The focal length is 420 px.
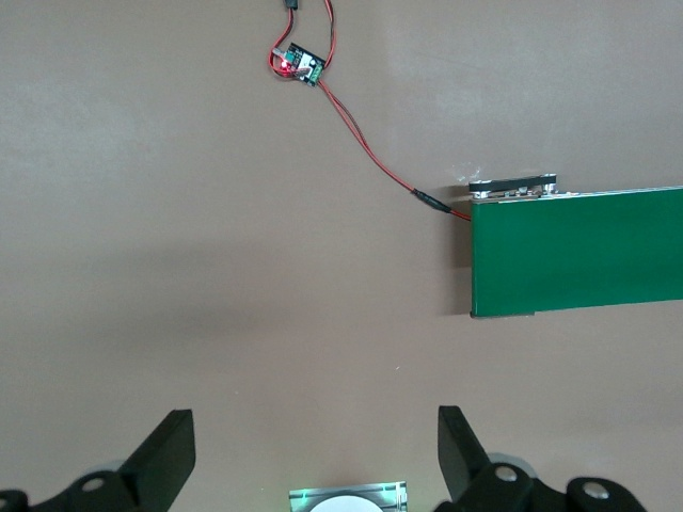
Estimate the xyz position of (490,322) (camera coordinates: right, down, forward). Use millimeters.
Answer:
(219, 93, 622)

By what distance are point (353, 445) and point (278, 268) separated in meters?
0.316

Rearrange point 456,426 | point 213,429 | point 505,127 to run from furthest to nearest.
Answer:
point 213,429 > point 505,127 > point 456,426

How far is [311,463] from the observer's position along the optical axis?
2.201ft

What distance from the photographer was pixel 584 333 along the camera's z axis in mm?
630

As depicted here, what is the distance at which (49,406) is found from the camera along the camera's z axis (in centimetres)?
63.1

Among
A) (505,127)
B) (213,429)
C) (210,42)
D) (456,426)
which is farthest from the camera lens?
(213,429)

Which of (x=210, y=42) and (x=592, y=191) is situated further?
(x=592, y=191)

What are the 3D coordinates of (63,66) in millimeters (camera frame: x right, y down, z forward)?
(-356, -246, 519)

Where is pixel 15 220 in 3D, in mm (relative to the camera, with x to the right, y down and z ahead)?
(-452, -56, 563)

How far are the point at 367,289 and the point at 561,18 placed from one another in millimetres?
436

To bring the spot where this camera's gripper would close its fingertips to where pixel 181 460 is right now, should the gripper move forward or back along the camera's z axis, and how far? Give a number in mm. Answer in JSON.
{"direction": "back", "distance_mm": 26}

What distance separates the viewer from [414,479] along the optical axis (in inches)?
26.96

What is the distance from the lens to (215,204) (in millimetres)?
567

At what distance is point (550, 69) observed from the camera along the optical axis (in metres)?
0.539

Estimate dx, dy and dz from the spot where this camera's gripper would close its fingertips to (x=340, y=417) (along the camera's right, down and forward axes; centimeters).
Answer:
(0.4, 18.6, 48.8)

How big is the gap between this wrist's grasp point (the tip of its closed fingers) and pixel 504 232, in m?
0.423

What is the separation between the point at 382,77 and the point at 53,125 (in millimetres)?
434

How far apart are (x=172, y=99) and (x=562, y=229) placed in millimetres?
527

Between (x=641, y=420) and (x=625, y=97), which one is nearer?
(x=625, y=97)

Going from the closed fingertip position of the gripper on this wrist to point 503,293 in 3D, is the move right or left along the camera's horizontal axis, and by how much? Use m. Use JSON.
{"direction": "right", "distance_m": 0.216}

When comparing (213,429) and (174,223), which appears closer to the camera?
(174,223)

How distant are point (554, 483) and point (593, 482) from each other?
0.742 metres

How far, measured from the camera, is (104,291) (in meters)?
0.591

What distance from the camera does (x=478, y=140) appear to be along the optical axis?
1.830ft

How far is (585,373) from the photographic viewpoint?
0.648m

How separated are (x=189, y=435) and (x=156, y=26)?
1.778ft
